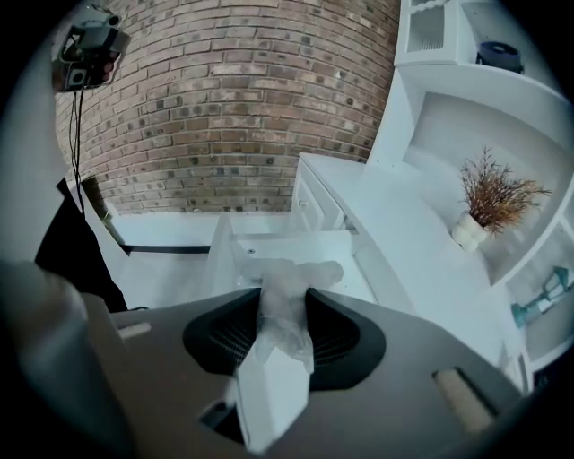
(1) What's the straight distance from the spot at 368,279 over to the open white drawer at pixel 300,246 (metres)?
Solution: 0.175
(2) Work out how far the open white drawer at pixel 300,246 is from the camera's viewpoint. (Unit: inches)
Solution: 10.5
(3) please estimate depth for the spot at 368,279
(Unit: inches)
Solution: 10.6
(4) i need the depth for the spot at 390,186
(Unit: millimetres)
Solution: 419
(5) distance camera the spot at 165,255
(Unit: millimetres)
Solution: 899
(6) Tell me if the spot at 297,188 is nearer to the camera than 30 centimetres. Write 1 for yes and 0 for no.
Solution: 0
